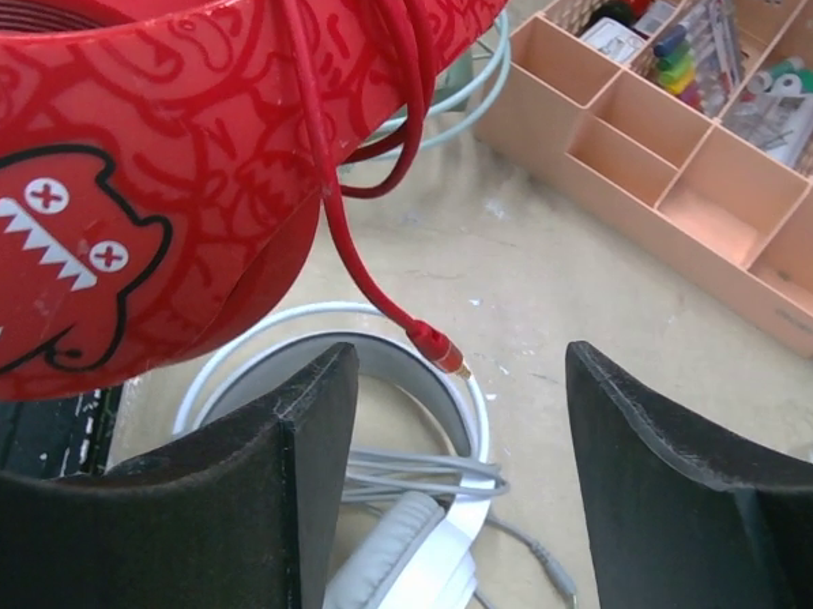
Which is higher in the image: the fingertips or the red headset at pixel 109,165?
The red headset at pixel 109,165 is higher in the image.

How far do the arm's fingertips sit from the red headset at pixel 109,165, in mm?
Estimated at 89 mm.

